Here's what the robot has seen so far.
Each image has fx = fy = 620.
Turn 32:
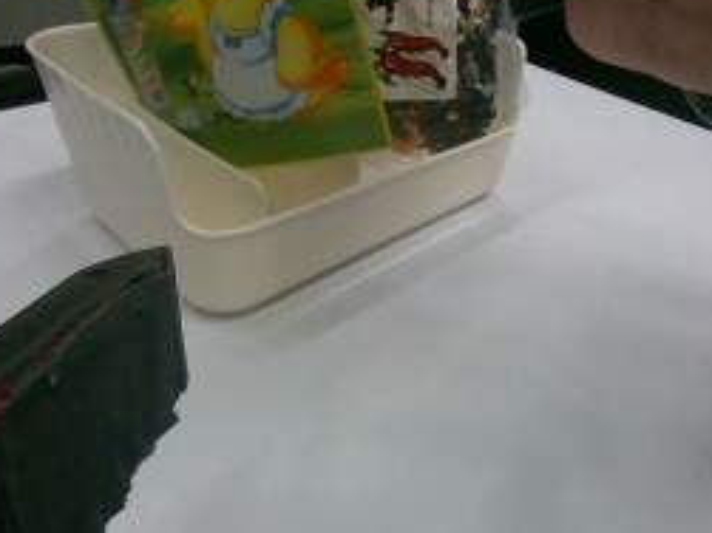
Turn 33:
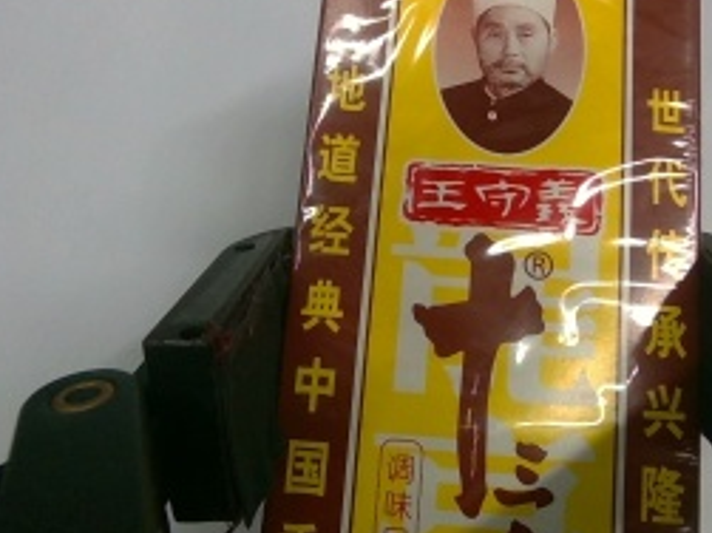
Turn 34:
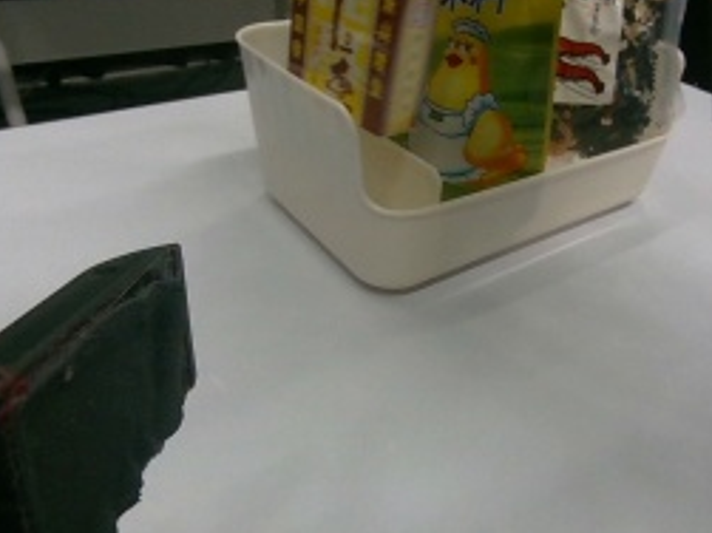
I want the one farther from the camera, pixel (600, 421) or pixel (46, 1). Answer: Pixel (46, 1).
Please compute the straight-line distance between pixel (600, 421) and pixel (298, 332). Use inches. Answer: About 5.1 in.
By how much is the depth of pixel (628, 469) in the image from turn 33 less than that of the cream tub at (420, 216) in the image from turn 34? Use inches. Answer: 7.5 in.
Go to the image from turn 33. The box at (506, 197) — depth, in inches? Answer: About 3.1 in.
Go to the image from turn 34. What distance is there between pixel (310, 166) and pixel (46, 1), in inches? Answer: About 61.8 in.
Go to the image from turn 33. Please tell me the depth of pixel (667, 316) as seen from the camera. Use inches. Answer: About 2.9 in.
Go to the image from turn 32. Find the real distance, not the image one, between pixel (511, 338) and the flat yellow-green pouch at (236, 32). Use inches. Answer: About 7.1 in.
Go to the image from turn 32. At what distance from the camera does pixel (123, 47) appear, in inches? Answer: About 11.6 in.
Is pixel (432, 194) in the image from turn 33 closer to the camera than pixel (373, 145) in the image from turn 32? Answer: Yes.
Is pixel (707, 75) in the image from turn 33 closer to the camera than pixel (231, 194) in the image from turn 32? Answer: Yes.
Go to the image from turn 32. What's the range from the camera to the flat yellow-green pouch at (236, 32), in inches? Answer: About 10.4 in.
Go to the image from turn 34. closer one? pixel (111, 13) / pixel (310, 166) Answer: Pixel (310, 166).
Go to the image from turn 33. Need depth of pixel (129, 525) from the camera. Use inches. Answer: About 1.9 in.
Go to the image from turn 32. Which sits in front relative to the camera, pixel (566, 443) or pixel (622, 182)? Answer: Pixel (566, 443).
